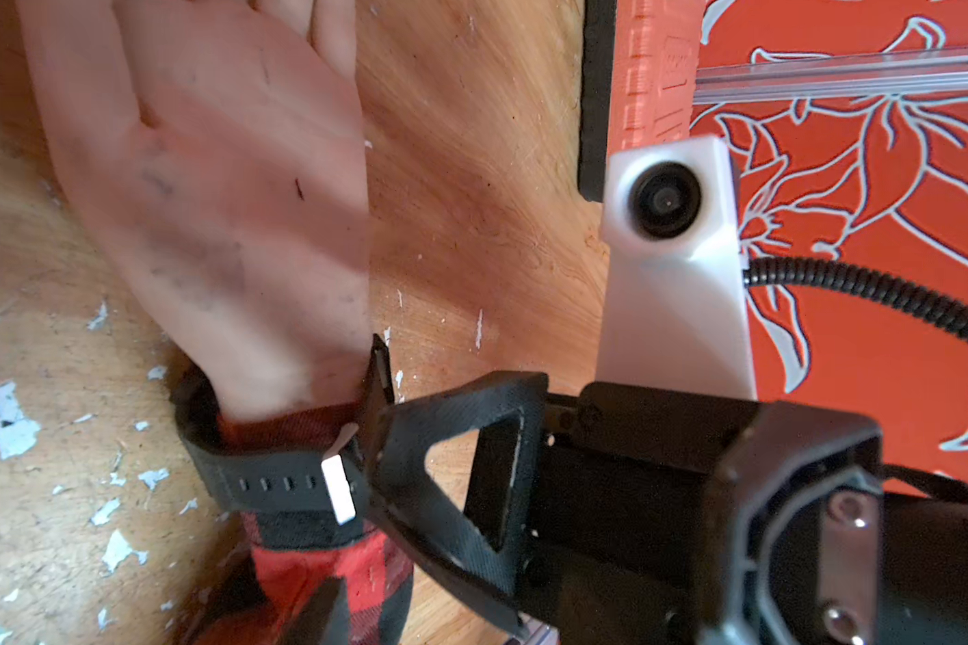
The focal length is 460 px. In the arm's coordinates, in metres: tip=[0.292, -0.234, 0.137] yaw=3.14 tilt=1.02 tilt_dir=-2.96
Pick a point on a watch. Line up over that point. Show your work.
Watch: pixel (276, 487)
Going straight down, the gripper lands at: (229, 480)
Gap right in the image ≈ 0.007 m
Gap up in the image ≈ -0.003 m
Image right, in the arm's axes = (cos(yaw), sin(yaw)) = (cos(3.14), sin(3.14)) = (-1.000, 0.002)
Image up, in the arm's axes = (-sin(yaw), cos(yaw)) = (-0.002, -1.000)
Move = gap right × image right + gap up × image up = 0.007 × (-1.000, 0.002) + (-0.003) × (-0.002, -1.000) = (-0.007, 0.003) m
Target = tip + move = (0.292, -0.234) + (-0.007, 0.003) = (0.285, -0.231) m
Length of the move = √((-0.007)² + 0.003²) = 0.008 m
Lined up already (within 0.02 m)? 0.008 < 0.02, so yes
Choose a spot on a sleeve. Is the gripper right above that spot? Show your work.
Sleeve: pixel (282, 572)
Going straight down, the gripper lands at: (229, 480)
Gap right in the image ≈ 0.011 m
Gap up in the image ≈ -0.039 m
Image right, in the arm's axes = (cos(yaw), sin(yaw)) = (cos(3.14), sin(3.14)) = (-1.000, 0.002)
Image up, in the arm's axes = (-sin(yaw), cos(yaw)) = (-0.002, -1.000)
Move = gap right × image right + gap up × image up = 0.011 × (-1.000, 0.002) + (-0.039) × (-0.002, -1.000) = (-0.011, 0.039) m
Target = tip + move = (0.292, -0.234) + (-0.011, 0.039) = (0.281, -0.195) m
Length of the move = √((-0.011)² + 0.039²) = 0.041 m
Lined up (within 0.02 m)? 0.041 ≥ 0.02, so no
